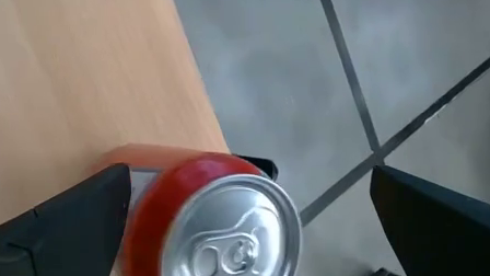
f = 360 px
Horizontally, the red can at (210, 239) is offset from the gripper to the left.
